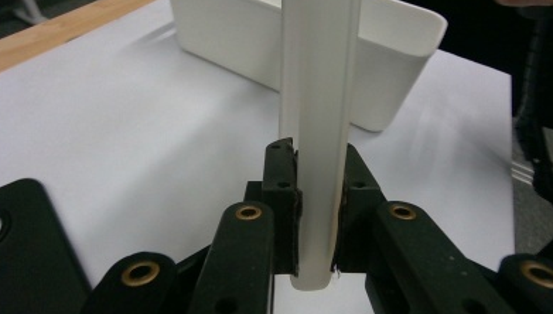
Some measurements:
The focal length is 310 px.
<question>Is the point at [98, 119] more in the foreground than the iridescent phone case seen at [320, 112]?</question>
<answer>no</answer>
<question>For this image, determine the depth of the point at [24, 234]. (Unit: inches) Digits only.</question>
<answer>7.9</answer>
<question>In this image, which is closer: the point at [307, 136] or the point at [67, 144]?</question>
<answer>point at [307, 136]</answer>
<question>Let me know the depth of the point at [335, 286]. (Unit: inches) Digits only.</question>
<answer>8.2</answer>
